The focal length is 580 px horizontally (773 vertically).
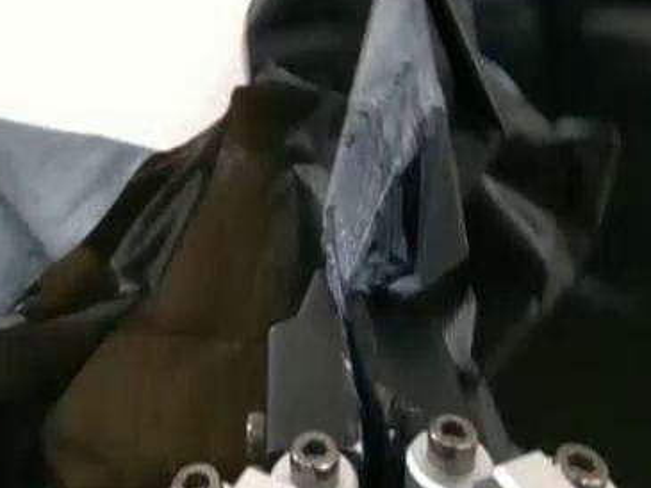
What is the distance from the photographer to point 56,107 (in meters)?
0.555

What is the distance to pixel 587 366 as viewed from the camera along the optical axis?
0.353 meters

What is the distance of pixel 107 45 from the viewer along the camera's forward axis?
516mm

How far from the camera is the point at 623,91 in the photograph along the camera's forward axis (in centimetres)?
32.5

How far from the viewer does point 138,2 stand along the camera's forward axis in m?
0.494

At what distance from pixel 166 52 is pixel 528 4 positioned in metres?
0.292

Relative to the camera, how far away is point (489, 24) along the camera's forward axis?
1.173ft

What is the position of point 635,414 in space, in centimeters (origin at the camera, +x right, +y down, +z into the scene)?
(18.2, 7.6, 35.1)

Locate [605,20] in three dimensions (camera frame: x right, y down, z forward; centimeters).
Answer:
(14.7, -8.8, 32.4)

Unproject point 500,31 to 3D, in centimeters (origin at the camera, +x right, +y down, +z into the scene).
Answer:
(10.2, -9.3, 35.7)

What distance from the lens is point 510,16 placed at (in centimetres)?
35.3

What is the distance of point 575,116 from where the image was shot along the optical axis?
1.119 feet

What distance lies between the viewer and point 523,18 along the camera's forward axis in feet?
1.150
